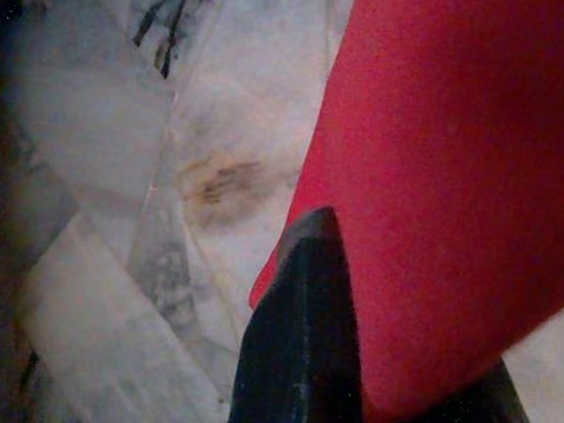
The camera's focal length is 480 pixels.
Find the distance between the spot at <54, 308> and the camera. 90.2 centimetres
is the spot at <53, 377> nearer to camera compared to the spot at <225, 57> no
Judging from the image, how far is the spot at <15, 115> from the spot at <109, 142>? 22.4 centimetres
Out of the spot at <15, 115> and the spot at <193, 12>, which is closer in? the spot at <193, 12>
